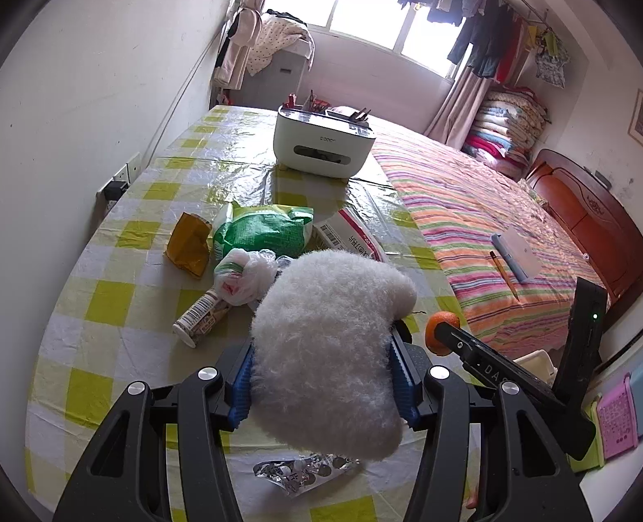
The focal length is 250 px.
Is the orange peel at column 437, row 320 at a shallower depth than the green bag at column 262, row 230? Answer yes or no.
yes
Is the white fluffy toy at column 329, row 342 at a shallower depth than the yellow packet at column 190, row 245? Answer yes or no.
yes
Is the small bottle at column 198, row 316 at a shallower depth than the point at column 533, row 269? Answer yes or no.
yes
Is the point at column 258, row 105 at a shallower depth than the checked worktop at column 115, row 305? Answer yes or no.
no
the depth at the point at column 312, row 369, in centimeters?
8.6
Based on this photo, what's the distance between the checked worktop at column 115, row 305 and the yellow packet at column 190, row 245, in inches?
4.4
